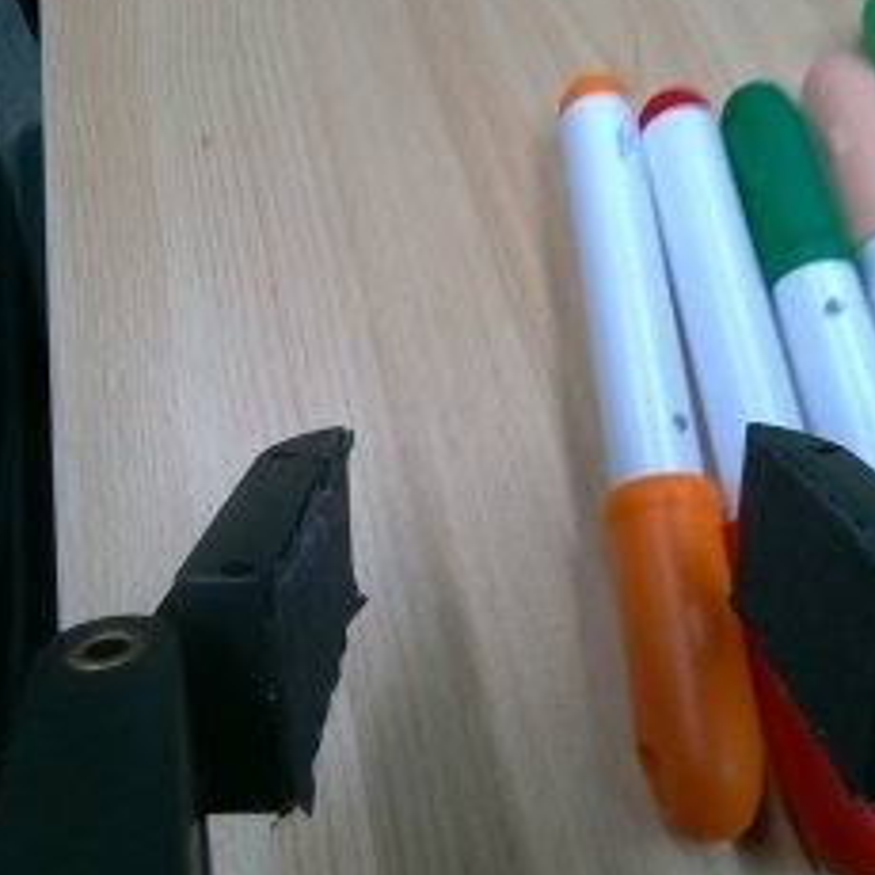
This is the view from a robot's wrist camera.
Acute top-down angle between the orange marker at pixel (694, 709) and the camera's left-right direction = 88°
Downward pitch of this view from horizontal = 63°
